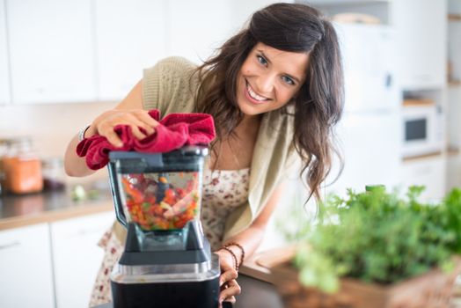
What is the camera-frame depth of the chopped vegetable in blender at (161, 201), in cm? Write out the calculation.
Edge pixels: (121, 199), (201, 199)
Real span parallel to the image plane ≈ 13.9 cm
Apparent span = 201 - 121 = 80 px
Focal length ≈ 560 px
Depth = focal length · real span / apparent span = 560 · 13.9 / 80 = 97.3 cm
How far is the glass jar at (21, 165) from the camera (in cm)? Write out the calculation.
Edge pixels: (21, 136), (21, 194)
Real span parallel to the image plane ≈ 26.6 cm
Apparent span = 194 - 136 = 58 px
Depth = focal length · real span / apparent span = 560 · 26.6 / 58 = 256.8 cm
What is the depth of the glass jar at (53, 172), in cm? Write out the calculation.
Edge pixels: (52, 157), (55, 191)
Real span parallel to the image plane ≈ 16.4 cm
Apparent span = √((55 - 52)² + (191 - 157)²) = 34 px
Depth = focal length · real span / apparent span = 560 · 16.4 / 34 = 270.1 cm
